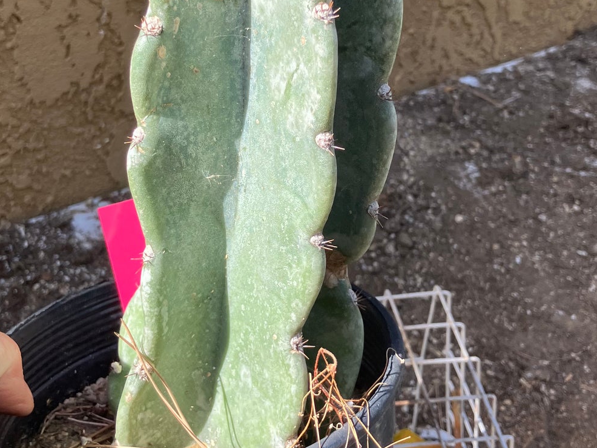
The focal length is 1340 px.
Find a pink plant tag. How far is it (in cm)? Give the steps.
Position in the image: (123, 245)
Edge pixels: (118, 203), (126, 307)
Size in the image = √((126 − 118)² + (307 − 203)²) = 104 px
True size ≈ 4.8 cm
Distance = focal length × true size ÷ size in the image = 1340 × 4.8 ÷ 104 = 61.8 cm
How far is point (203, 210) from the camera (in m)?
0.557
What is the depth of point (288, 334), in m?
0.533
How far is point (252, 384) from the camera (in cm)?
55.8
